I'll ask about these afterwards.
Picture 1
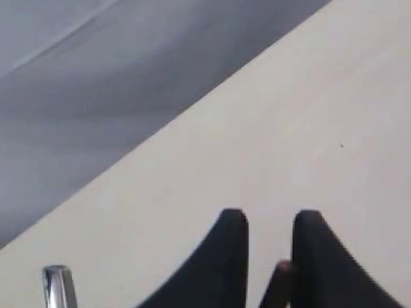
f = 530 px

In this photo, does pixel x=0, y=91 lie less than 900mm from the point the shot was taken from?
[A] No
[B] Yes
[B] Yes

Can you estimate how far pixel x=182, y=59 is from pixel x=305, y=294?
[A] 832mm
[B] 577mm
[B] 577mm

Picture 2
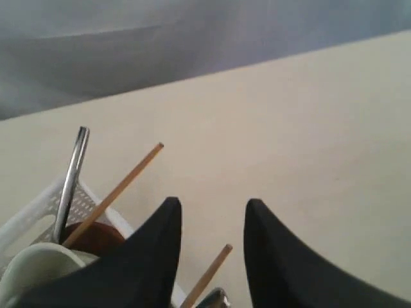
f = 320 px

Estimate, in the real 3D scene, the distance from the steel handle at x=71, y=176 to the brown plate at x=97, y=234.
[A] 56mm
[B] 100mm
[A] 56mm

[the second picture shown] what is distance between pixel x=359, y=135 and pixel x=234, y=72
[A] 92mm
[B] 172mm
[B] 172mm

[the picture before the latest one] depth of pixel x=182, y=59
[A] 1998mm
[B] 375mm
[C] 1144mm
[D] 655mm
[D] 655mm

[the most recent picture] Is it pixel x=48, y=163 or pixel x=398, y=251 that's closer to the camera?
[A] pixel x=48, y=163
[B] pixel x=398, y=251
[B] pixel x=398, y=251

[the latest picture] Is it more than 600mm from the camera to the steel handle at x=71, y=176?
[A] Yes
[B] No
[B] No

